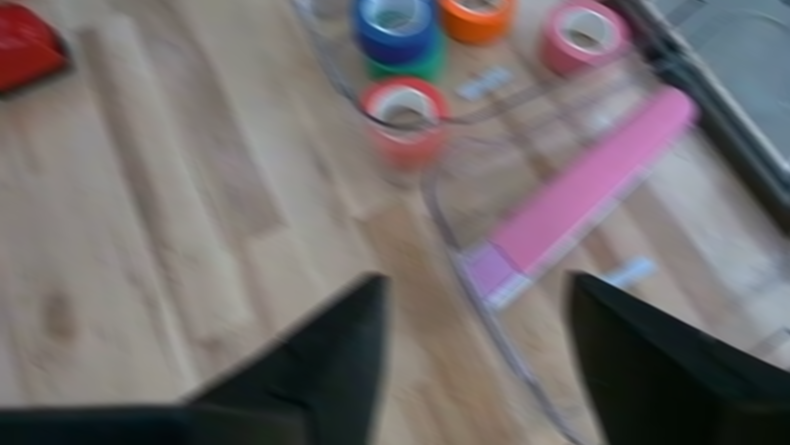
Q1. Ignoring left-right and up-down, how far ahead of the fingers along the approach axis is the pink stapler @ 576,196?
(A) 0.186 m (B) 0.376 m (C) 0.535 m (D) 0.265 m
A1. A

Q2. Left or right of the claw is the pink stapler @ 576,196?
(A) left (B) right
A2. B

